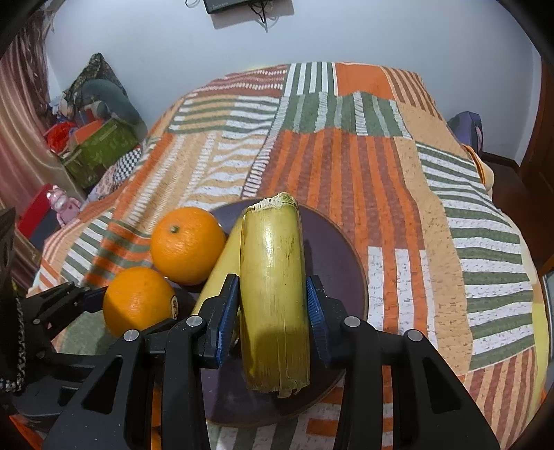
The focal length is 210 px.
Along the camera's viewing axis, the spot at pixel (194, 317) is 0.078m out.
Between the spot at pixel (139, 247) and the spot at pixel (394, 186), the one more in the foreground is the spot at pixel (394, 186).
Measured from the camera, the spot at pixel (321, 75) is 0.351m away.
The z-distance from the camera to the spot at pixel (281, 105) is 0.329m.
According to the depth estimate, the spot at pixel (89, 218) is 0.291m from the camera.
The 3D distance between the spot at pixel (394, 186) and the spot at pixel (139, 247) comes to 0.310m.
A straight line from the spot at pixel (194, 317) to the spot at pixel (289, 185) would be 0.179m long.
